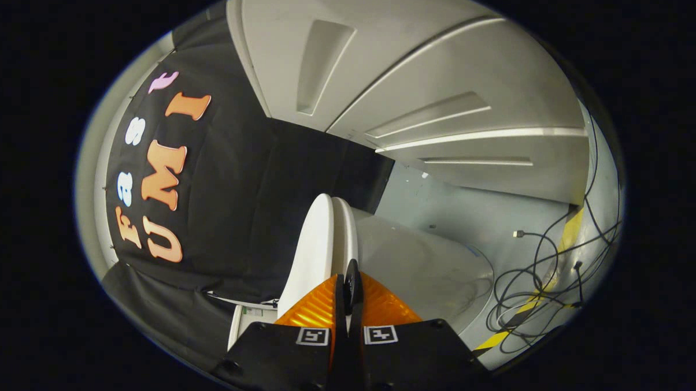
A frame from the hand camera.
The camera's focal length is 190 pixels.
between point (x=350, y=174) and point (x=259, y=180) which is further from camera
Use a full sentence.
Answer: Of point (x=350, y=174) and point (x=259, y=180), the one sitting further away is point (x=350, y=174).
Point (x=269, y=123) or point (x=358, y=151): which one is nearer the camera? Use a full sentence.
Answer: Between point (x=269, y=123) and point (x=358, y=151), the one closer to the camera is point (x=269, y=123).
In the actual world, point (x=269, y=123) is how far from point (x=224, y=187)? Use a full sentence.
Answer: The straight-line distance between point (x=269, y=123) and point (x=224, y=187) is 16.4 inches.
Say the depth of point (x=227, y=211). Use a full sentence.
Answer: Seen from the camera, point (x=227, y=211) lies at a depth of 32.8 inches.
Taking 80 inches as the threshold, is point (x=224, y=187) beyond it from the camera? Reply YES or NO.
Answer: NO
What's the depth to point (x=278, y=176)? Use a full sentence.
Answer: The image puts point (x=278, y=176) at a depth of 34.6 inches.
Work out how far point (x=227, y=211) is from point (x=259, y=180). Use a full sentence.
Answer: As the crow flies, point (x=227, y=211) to point (x=259, y=180) is 10.2 inches.
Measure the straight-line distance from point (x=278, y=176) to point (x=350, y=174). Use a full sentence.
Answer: Going straight from point (x=278, y=176) to point (x=350, y=174) covers 14.9 inches.
